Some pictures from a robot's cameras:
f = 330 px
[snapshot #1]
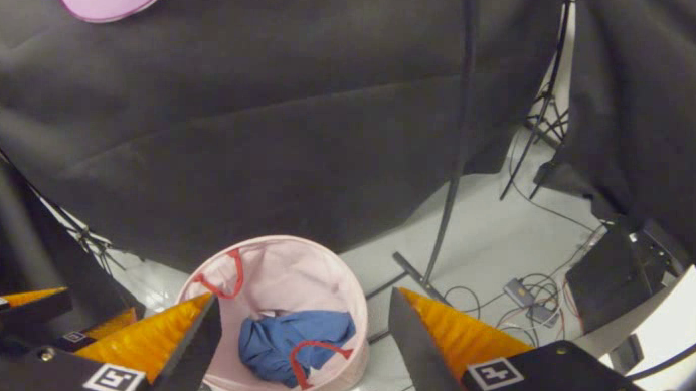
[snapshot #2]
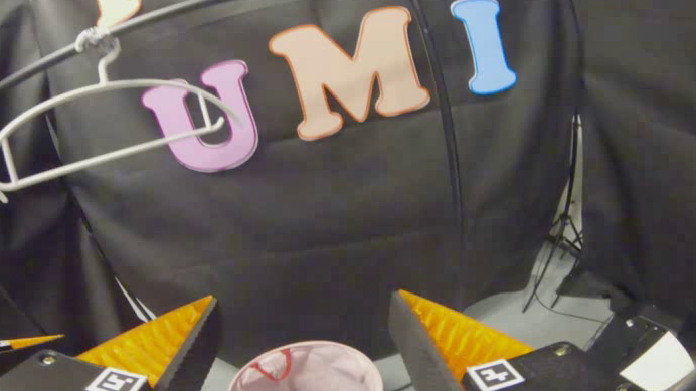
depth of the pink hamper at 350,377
~839 mm

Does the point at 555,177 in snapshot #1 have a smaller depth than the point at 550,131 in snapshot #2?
no

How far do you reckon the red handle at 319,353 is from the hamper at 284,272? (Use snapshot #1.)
~260 mm

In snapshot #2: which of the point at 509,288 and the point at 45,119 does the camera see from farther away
the point at 509,288

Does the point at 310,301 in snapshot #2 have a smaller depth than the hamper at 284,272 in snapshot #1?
no

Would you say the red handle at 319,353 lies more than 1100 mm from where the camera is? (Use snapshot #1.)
no

